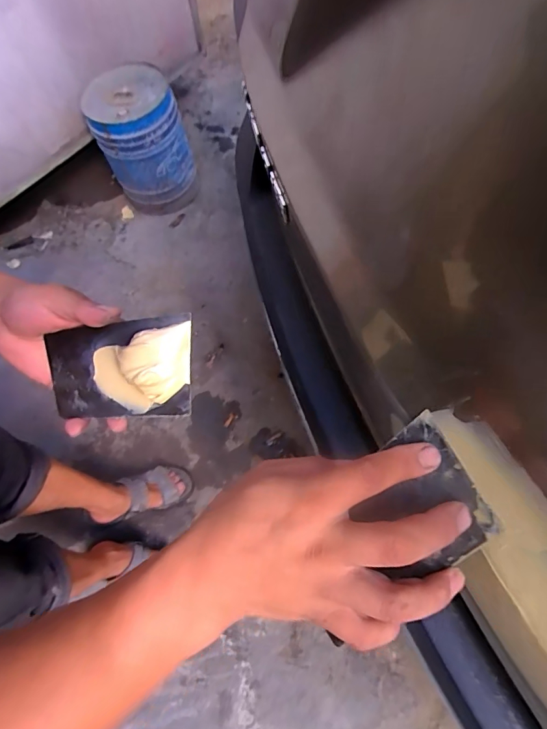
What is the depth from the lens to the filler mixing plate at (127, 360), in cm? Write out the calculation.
Edge pixels: (49, 366), (191, 366)
Real size across the line of sight: about 10.6 cm
Size in the image = 191 - 49 = 142 px
Focal length: about 420 px
Distance from the camera = focal length * real size / size in the image = 420 * 10.6 / 142 = 31.4 cm
